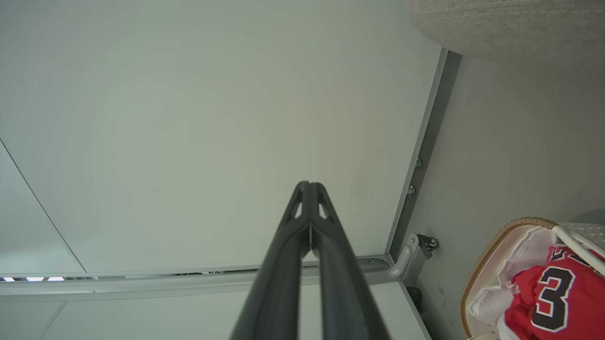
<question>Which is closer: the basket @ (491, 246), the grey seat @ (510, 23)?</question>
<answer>grey seat</answer>
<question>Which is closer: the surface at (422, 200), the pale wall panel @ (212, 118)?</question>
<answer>pale wall panel @ (212, 118)</answer>
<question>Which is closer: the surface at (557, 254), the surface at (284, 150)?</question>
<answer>surface at (557, 254)</answer>
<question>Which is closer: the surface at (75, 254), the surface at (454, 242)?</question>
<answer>surface at (454, 242)</answer>
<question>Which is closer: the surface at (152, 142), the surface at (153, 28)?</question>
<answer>surface at (153, 28)</answer>
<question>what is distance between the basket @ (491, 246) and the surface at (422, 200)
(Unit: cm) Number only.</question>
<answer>44.9</answer>
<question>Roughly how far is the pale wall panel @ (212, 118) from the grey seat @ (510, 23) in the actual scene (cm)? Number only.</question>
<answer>59.9</answer>
